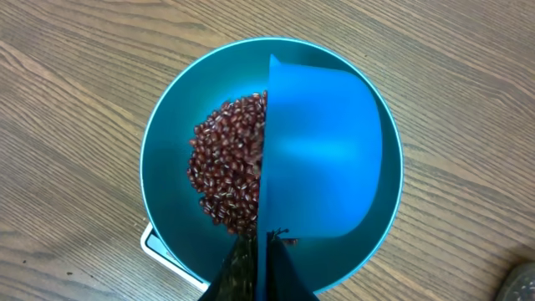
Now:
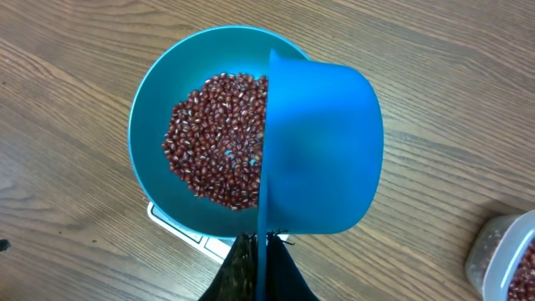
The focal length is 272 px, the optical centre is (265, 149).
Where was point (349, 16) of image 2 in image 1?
[383, 34]
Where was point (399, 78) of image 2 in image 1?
[433, 107]
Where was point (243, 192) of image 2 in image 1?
hidden
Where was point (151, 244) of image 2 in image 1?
[142, 279]
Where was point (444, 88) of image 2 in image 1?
[478, 122]
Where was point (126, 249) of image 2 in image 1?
[110, 284]
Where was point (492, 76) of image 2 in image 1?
[528, 114]
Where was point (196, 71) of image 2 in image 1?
[219, 86]
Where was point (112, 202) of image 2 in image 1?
[95, 227]
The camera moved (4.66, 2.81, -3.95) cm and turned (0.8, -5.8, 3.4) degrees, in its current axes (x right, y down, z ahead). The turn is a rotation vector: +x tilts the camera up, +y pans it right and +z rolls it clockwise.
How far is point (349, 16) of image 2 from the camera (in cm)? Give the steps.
Same point in image 1: (383, 34)
Lens distortion: small
With the camera's turn undone = (383, 34) rotated by (-0.8, 5.8, -3.4) degrees = (409, 25)
Parallax in x = 409 - 349 = 60 px
Pixels from centre = 409 - 265 = 144 px
Depth = (focal length * move right - pixels from centre * move ahead) / parallax = (272 * 4.66 - 144 * (-3.95)) / 60 = (1267.52 - (-568.8)) / 60 = 1836.32 / 60 = 30.6 cm
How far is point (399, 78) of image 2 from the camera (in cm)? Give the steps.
Same point in image 1: (433, 107)
Lens distortion: small
With the camera's turn undone = (433, 107) rotated by (-0.8, 5.8, -3.4) degrees = (470, 97)
Parallax in x = 470 - 399 = 71 px
Pixels from centre = 470 - 265 = 205 px
Depth = (focal length * move right - pixels from centre * move ahead) / parallax = (272 * 4.66 - 205 * (-3.95)) / 71 = (1267.52 - (-809.75)) / 71 = 2077.27 / 71 = 29.3 cm
